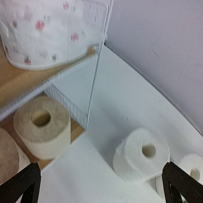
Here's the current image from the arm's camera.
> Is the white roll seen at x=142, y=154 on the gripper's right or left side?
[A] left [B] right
[B] right
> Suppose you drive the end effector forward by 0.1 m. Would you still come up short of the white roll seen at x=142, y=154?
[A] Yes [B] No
[A] Yes
